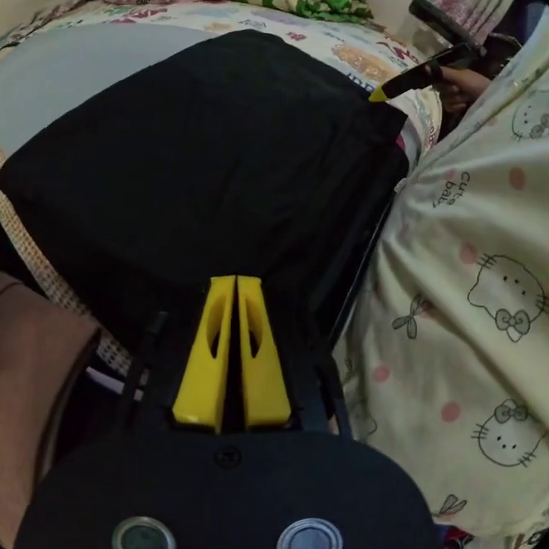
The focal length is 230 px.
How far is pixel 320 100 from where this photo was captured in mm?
356

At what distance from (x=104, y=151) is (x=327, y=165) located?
31.3 centimetres

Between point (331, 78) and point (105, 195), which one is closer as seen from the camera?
point (105, 195)

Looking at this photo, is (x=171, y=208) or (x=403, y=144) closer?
(x=171, y=208)

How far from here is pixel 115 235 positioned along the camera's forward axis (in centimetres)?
21.7

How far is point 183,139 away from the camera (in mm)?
267

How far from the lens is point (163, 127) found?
0.267 metres

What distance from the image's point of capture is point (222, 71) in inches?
13.04

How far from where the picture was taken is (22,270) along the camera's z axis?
0.181m

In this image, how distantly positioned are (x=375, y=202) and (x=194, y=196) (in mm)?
242

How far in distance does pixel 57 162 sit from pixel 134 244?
20.8 centimetres

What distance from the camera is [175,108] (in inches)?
11.08

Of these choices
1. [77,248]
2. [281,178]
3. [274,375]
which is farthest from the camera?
[281,178]

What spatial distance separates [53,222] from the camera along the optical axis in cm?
20.1

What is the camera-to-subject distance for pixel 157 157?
252 mm

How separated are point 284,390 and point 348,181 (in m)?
0.305

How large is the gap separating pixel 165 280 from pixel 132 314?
0.160ft

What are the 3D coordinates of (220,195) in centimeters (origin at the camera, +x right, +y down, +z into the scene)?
(-6.1, -9.2, 25.8)

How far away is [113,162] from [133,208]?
87 mm

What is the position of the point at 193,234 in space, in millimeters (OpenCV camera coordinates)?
(-85, -43, 239)

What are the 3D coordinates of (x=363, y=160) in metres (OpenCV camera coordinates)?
(0.143, -0.174, 0.332)

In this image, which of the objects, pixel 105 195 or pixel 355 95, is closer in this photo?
pixel 105 195

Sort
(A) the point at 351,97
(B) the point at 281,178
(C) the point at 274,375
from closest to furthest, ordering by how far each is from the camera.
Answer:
(C) the point at 274,375 → (B) the point at 281,178 → (A) the point at 351,97
